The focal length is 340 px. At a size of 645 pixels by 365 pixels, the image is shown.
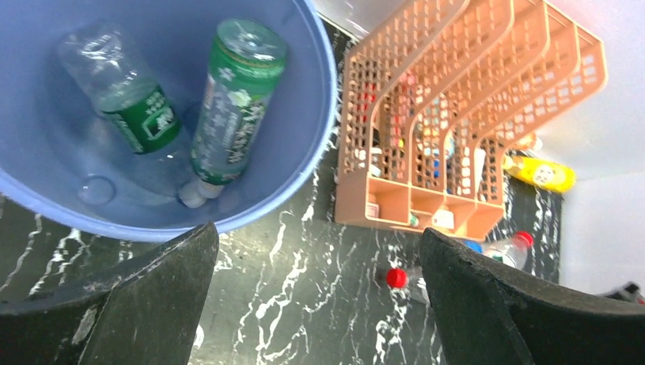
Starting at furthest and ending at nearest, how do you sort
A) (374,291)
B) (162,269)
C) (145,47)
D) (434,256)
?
(374,291) → (145,47) → (434,256) → (162,269)

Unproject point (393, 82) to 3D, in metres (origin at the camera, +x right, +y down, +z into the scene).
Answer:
(0.103, -0.145, 0.498)

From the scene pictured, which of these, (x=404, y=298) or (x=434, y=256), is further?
(x=404, y=298)

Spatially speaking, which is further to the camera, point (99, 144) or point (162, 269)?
point (99, 144)

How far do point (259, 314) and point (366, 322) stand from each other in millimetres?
187

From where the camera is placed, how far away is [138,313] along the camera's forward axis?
0.09 meters

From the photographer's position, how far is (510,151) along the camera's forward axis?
81.8cm

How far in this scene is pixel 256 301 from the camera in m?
0.49

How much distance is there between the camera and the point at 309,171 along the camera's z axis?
250 millimetres

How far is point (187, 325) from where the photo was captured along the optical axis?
116 mm

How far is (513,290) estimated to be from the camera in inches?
2.91

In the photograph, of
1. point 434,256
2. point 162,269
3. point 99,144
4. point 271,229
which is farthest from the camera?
point 271,229

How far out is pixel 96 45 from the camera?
11.65 inches

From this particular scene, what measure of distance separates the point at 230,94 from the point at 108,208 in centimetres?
24.5

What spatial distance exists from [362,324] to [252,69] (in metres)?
0.45

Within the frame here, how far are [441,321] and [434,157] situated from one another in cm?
54.6

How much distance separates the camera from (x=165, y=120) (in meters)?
0.36

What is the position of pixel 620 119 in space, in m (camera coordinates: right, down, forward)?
(0.638, -0.134, 0.727)

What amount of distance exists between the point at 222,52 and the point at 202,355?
37.7cm

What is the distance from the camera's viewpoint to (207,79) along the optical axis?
12.02 inches

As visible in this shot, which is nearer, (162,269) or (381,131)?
(162,269)

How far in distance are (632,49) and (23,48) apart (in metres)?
0.84

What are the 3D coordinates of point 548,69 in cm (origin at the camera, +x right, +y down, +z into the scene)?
(35.9, -17.9, 54.0)
